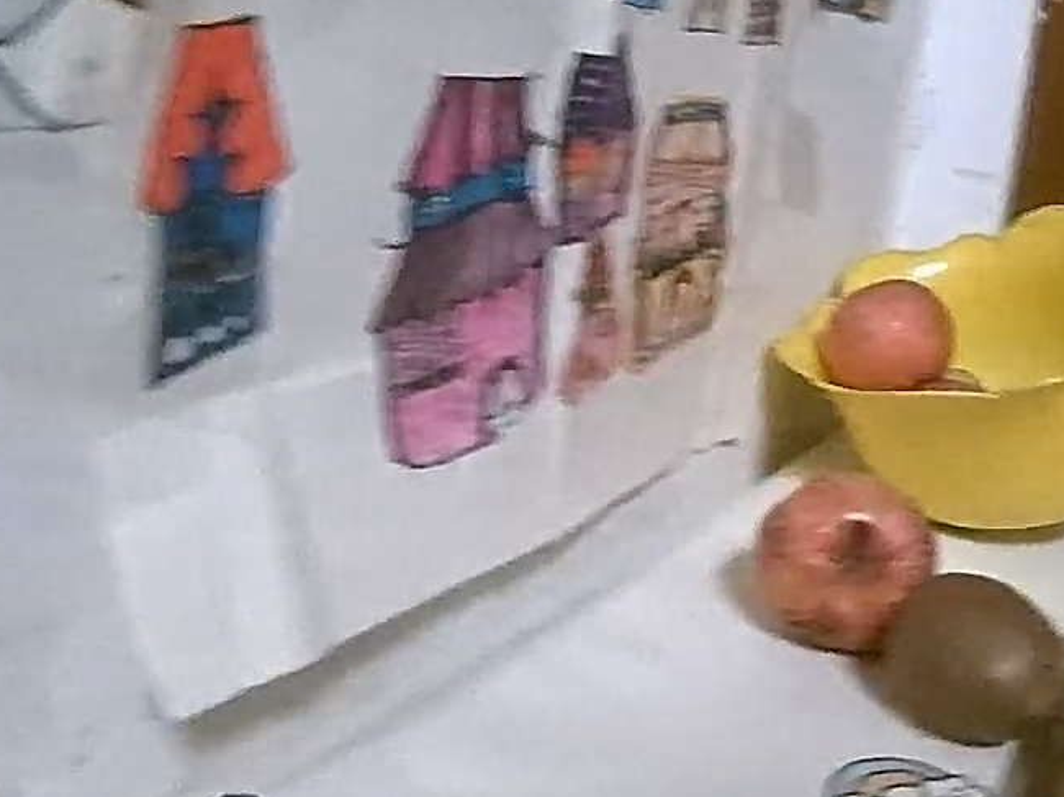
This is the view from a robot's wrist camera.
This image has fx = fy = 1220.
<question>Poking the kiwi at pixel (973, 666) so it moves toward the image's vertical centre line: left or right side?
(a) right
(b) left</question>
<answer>a</answer>
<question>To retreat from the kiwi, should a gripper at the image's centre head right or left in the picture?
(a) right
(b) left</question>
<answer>b</answer>
